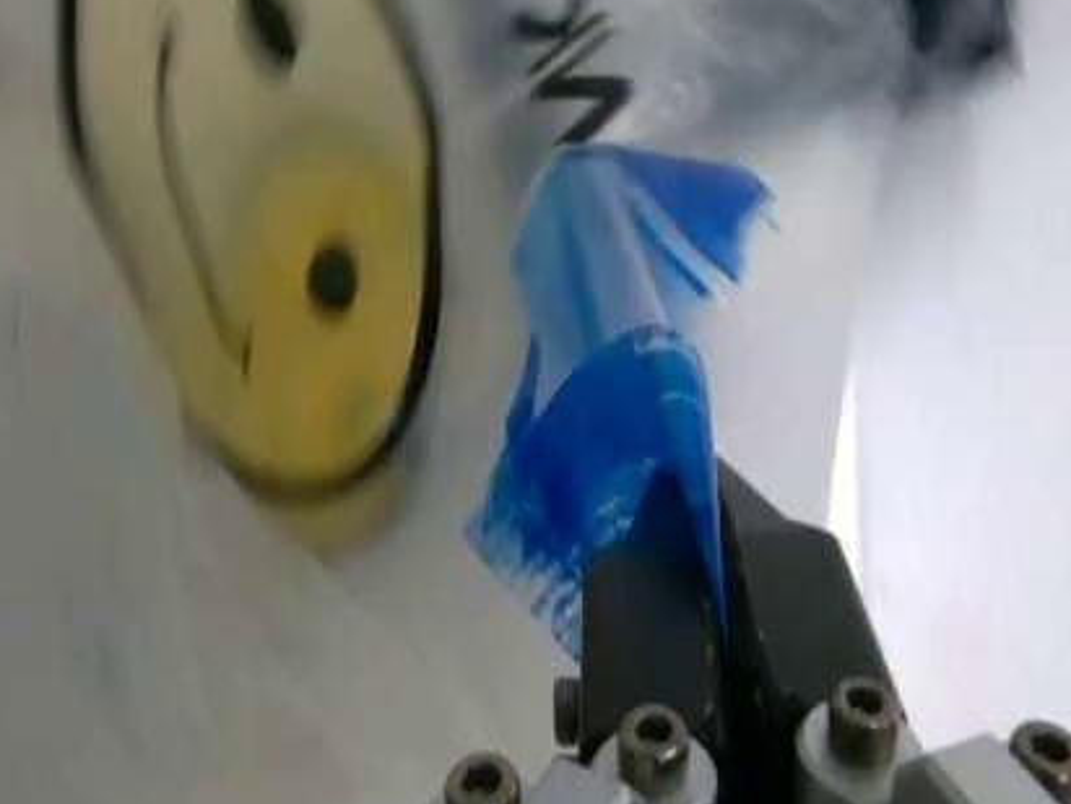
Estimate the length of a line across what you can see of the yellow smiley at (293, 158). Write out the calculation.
Real size: about 12.1 cm
Edge pixels: (107, 231), (430, 106)
Size in pixels = sqrt((430 - 107)^2 + (231 - 106)^2) = 346 px
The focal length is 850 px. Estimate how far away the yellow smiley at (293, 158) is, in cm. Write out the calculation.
Distance from the camera = focal length * real size / size in pixels = 850 * 12.1 / 346 = 29.7 cm
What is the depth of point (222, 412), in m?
0.281
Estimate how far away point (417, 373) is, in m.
0.263
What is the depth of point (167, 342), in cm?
29.3
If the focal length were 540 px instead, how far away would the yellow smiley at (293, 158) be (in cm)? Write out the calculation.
Distance from the camera = focal length * real size / size in pixels = 540 * 12.1 / 346 = 18.9 cm
